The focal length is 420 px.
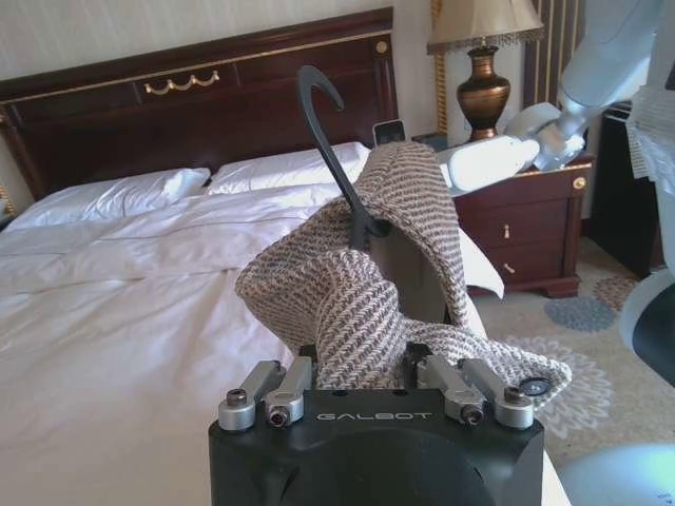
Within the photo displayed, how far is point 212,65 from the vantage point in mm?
1838

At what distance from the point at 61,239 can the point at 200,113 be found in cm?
86.5

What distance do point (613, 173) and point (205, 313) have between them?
189.5 cm

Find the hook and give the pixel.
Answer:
[326, 150]

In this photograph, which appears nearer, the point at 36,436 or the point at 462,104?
the point at 36,436

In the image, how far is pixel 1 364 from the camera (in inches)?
33.95

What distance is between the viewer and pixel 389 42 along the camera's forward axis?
1.775m

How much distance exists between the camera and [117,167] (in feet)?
6.772

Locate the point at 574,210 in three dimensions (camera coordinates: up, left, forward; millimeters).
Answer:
(187, -905, 1591)

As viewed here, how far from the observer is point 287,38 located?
1779 mm

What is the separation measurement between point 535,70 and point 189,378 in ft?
6.229

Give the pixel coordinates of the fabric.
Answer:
[359, 306]

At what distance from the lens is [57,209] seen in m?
1.794

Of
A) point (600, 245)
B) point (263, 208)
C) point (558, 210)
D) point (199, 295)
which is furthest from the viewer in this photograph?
point (600, 245)

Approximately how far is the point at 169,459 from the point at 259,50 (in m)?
1.715

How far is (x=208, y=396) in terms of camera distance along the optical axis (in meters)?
0.681

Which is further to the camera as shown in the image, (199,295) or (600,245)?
(600,245)

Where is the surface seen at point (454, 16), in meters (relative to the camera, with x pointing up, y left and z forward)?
(0.888, -0.419, 1.508)

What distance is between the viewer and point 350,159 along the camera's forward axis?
1676 millimetres
